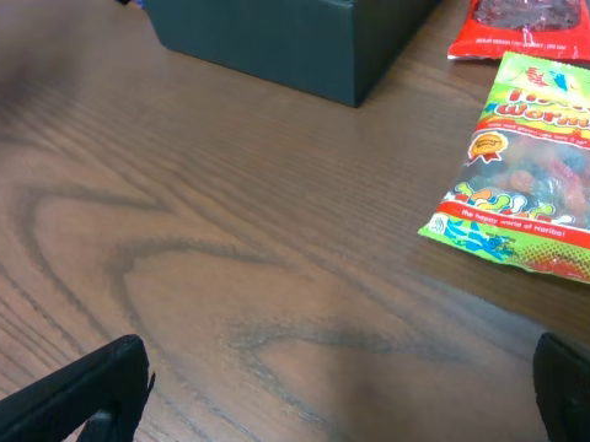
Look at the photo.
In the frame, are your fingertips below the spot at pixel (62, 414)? no
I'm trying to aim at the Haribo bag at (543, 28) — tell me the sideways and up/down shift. 15.8 cm right and 7.8 cm up
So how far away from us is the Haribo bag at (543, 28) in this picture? about 30.1 cm
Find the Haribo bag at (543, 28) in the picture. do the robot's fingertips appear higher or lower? lower
